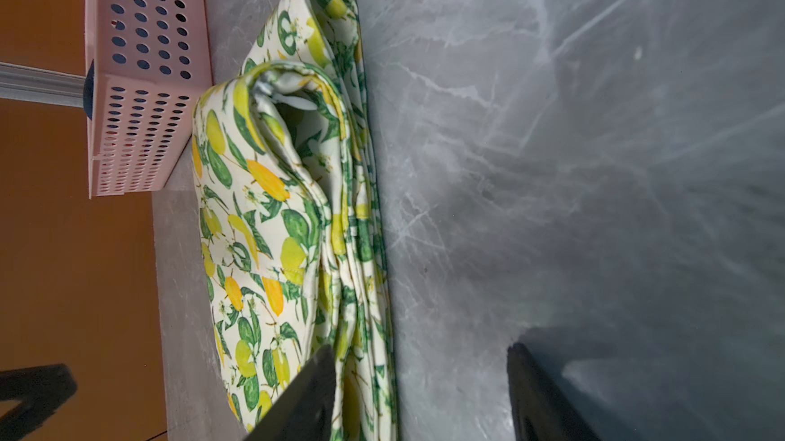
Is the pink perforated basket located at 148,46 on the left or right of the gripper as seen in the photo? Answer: I'd say left.
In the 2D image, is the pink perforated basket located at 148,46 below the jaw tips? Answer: No.
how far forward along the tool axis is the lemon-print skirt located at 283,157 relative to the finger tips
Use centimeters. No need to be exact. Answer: That'd be 6 centimeters.
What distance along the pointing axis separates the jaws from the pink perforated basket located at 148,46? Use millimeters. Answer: It's 234 millimeters.
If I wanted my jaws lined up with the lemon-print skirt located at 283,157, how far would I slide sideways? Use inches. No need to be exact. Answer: Roughly 2 inches left for the lemon-print skirt located at 283,157.
